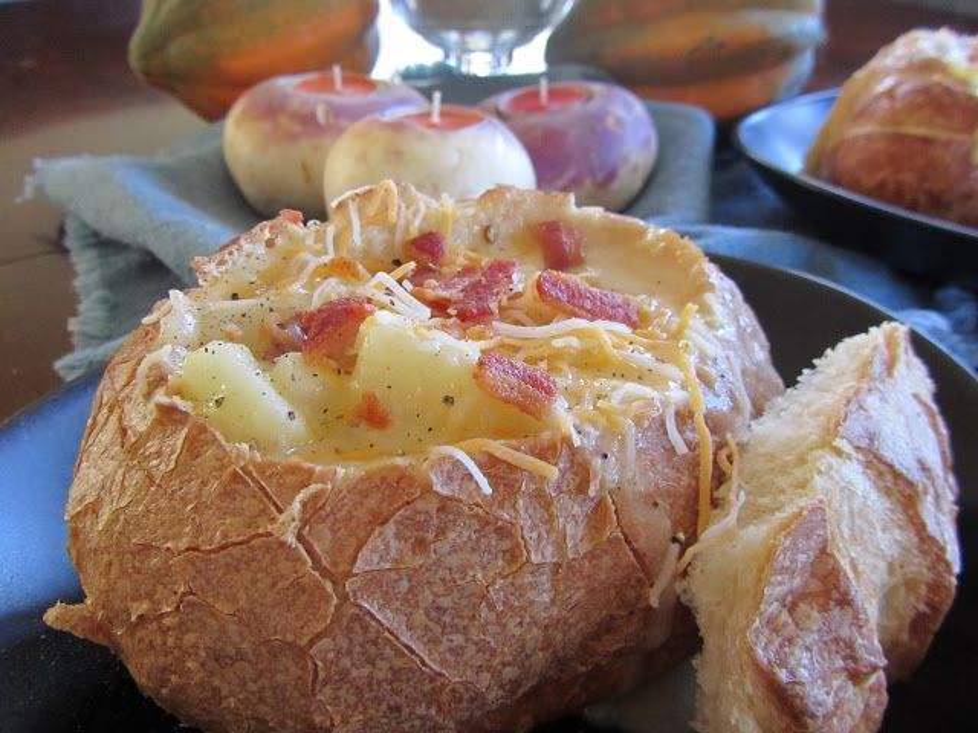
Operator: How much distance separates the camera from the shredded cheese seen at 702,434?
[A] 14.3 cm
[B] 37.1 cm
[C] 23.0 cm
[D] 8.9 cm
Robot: [C]
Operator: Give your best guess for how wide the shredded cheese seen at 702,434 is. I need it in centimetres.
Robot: 0.2 cm
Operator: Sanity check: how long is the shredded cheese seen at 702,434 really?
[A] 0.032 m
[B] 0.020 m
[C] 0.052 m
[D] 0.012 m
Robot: [A]
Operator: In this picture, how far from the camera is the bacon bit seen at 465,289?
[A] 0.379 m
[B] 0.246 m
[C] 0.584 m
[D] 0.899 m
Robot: [B]
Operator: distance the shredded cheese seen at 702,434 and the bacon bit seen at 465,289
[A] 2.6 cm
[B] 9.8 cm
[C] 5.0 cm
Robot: [C]
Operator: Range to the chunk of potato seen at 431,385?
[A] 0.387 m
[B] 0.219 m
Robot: [B]
